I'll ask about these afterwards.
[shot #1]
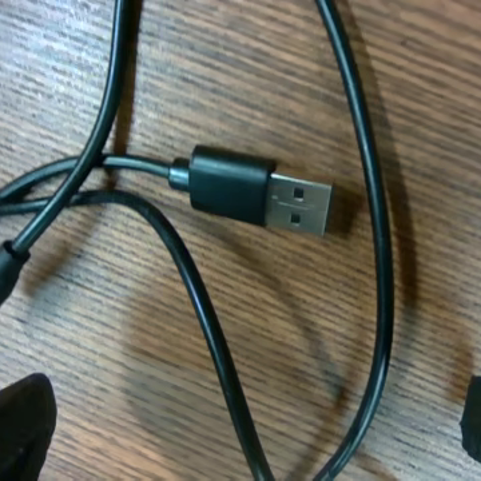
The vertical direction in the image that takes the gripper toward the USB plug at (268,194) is up.
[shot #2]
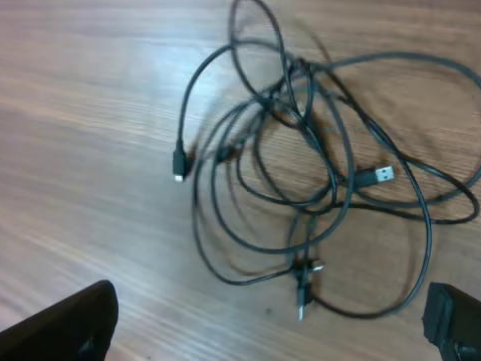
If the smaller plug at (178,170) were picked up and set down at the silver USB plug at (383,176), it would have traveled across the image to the right.
